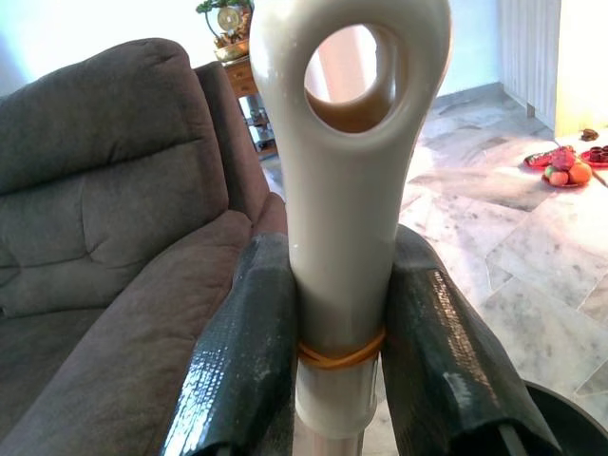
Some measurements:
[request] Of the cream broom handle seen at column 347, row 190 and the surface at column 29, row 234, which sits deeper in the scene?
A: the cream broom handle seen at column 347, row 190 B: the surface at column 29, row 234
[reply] B
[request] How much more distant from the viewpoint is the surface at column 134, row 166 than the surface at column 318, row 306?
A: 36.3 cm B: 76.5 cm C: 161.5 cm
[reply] B
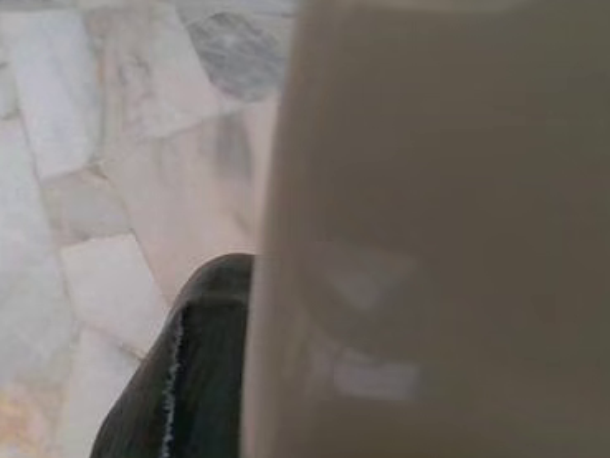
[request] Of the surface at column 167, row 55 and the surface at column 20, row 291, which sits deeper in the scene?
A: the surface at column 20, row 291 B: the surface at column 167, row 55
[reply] B
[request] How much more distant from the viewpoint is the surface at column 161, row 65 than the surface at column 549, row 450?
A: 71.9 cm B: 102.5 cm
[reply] B
